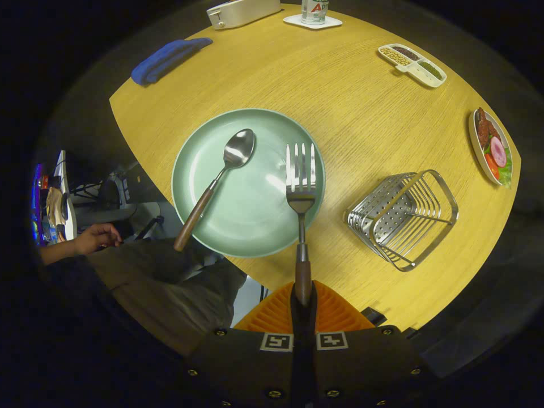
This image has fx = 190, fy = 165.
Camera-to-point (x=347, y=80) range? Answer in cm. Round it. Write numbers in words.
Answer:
twenty-one centimetres
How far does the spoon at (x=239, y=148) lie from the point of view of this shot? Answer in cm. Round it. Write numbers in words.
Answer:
twenty-three centimetres
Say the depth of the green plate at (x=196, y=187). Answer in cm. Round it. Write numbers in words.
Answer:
twenty-four centimetres
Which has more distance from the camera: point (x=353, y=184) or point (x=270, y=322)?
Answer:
point (x=353, y=184)
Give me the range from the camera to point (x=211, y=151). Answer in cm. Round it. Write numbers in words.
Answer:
twenty-four centimetres
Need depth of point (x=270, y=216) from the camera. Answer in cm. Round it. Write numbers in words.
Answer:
twenty-three centimetres
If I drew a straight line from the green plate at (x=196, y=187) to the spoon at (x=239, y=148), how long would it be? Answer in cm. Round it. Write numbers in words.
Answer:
eight centimetres
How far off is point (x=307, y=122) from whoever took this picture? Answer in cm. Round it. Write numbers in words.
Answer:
twenty-three centimetres
